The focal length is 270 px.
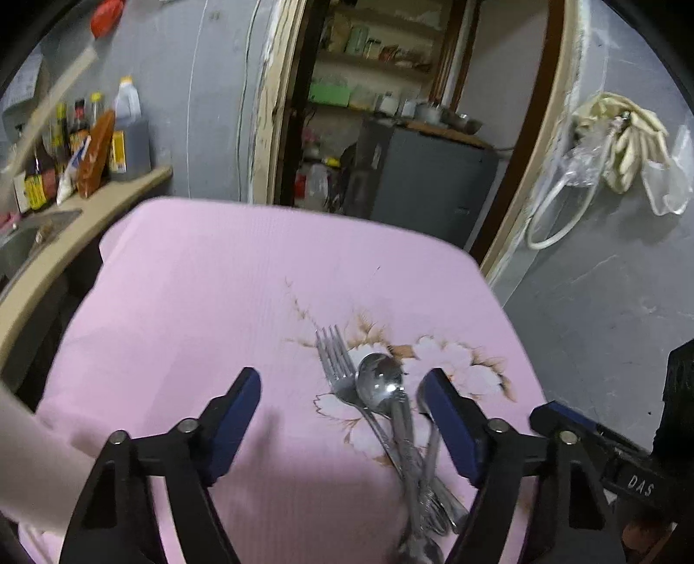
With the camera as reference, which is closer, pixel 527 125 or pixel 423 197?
pixel 527 125

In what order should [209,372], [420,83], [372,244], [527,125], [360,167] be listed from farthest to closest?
1. [420,83]
2. [360,167]
3. [527,125]
4. [372,244]
5. [209,372]

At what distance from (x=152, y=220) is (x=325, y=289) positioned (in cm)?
22.4

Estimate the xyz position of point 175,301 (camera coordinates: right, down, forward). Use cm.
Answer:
(-15.5, -0.1, 21.3)

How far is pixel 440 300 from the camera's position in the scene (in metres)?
0.291

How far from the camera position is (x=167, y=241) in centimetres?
24.2

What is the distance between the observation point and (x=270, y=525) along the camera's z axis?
0.112 metres

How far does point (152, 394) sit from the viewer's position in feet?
0.500

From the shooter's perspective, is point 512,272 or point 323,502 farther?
point 512,272

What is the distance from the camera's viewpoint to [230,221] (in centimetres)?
28.4

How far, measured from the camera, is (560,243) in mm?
577

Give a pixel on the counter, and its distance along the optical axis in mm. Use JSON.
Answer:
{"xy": [208, 278], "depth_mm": 240}

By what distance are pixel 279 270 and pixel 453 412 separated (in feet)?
0.752

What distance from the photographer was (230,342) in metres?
0.202

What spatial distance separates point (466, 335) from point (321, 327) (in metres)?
0.151

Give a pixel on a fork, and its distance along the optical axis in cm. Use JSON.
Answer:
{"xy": [336, 365], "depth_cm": 20.9}

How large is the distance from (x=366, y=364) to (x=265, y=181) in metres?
0.532

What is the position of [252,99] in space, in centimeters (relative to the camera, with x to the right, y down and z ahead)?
(-18.7, -42.3, 41.3)

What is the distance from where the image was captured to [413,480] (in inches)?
5.66
